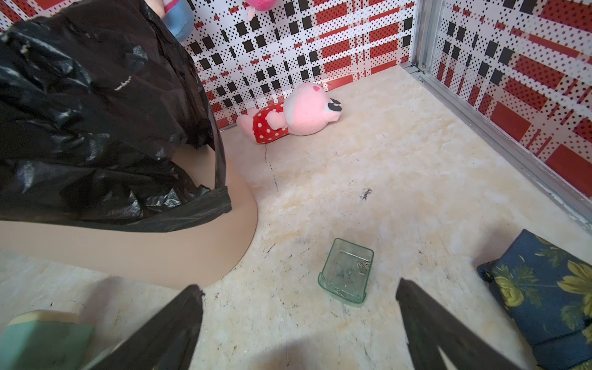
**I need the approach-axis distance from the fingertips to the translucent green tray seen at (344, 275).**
13.2 cm

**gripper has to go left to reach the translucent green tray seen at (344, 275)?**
no

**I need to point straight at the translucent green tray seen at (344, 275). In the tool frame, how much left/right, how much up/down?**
6.0 cm to the right, then 13.8 cm down

